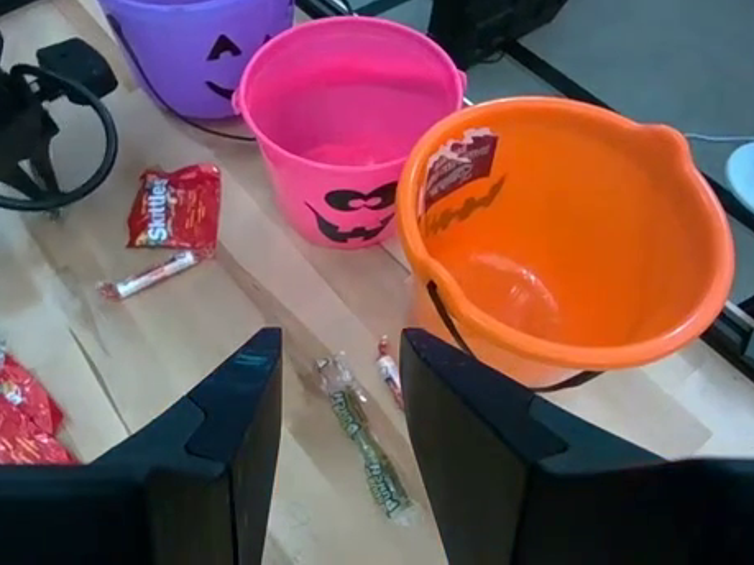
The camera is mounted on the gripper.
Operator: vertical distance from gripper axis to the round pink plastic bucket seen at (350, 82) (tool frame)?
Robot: 4 centimetres up
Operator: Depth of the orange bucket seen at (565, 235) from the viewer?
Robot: 36 centimetres
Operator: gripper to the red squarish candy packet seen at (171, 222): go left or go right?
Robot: Left
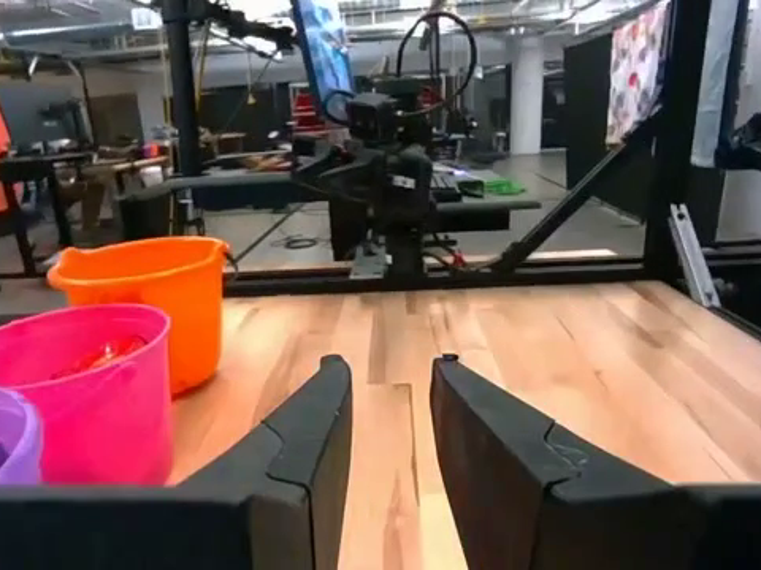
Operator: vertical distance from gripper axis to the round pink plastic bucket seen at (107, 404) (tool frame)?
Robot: 12 centimetres down
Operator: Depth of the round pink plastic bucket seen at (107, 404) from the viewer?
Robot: 31 centimetres
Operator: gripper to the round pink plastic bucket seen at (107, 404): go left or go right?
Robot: Left
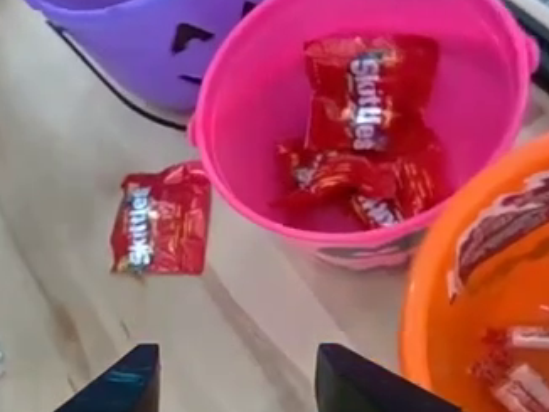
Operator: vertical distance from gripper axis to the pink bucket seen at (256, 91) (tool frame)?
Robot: 5 centimetres up
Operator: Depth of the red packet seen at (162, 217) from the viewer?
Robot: 39 centimetres
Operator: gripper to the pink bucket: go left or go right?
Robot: Right
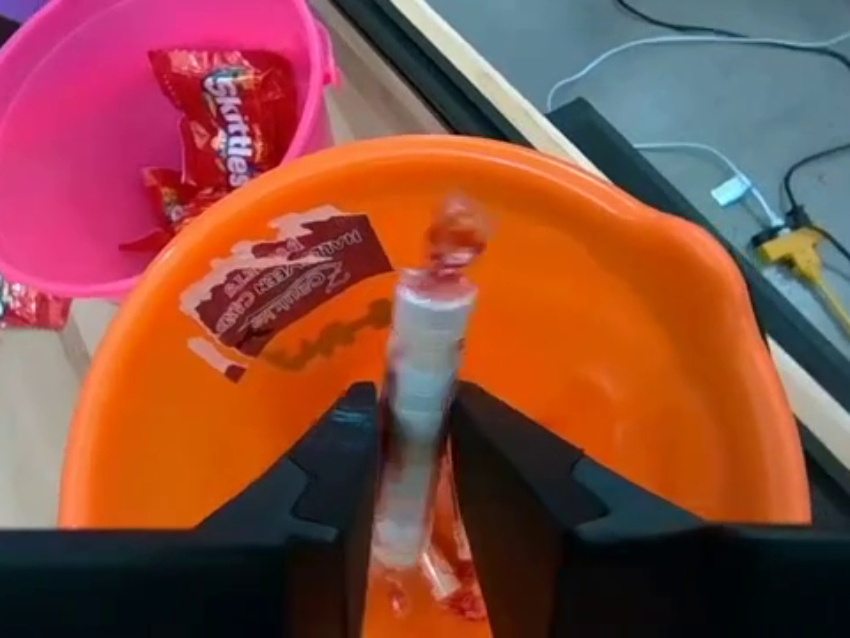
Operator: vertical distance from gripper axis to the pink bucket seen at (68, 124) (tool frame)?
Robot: 5 centimetres up
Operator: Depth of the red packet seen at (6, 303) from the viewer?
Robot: 33 centimetres
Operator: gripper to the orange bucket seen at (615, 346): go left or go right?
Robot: Right
